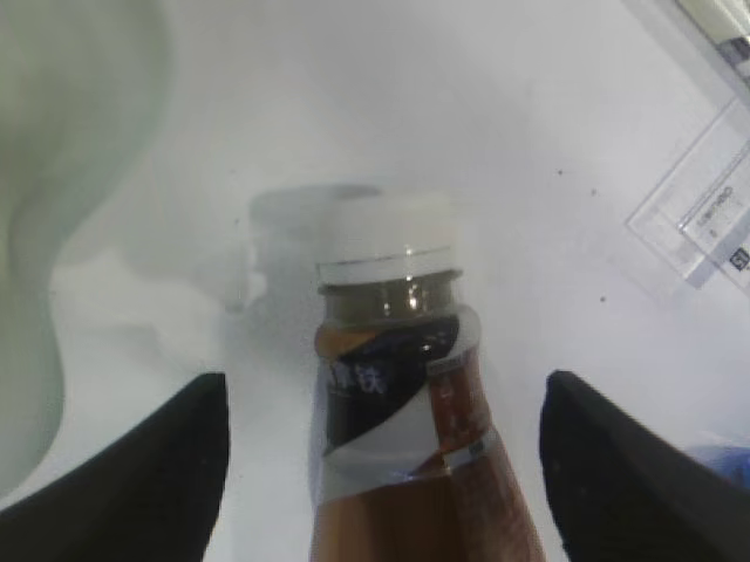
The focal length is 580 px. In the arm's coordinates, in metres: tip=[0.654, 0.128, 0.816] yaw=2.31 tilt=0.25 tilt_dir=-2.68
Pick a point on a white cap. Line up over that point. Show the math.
White cap: pixel (379, 237)
Spot straight below the gripper: (386, 413)
Error right in the picture: about -0.002 m
Error up in the picture: about 0.037 m
Picture right, in the arm's axes = (cos(yaw), sin(yaw)) = (cos(2.31), sin(2.31)) = (-0.674, 0.739)
Picture up, in the arm's axes = (-sin(yaw), cos(yaw)) = (-0.739, -0.674)
Move = error right * picture right + error up * picture up = -0.002 * (-0.674, 0.739) + 0.037 * (-0.739, -0.674) = (-0.026, -0.026) m
Goal = tip + move = (0.654, 0.128) + (-0.026, -0.026) = (0.628, 0.102) m
Length of the move = sqrt((-0.026)^2 + (-0.026)^2) = 0.037 m
Lined up already (within 0.02 m)? 0.037 >= 0.02, so no
